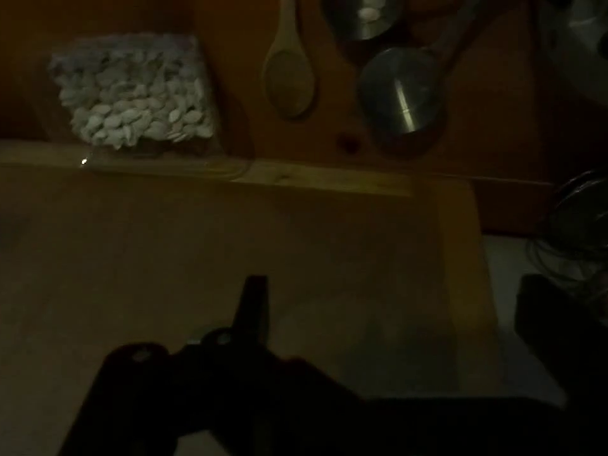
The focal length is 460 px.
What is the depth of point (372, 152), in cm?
53.4
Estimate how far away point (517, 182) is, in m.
0.54
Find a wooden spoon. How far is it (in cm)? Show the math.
Location: (288, 73)
Edges: (264, 62), (307, 56)
Size in the image = sqrt((307 - 264)^2 + (62 - 56)^2) = 43 px
Real size: about 4.4 cm
Distance from the camera = focal length * real size / size in the image = 460 * 4.4 / 43 = 47.1 cm
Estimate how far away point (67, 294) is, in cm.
42.0
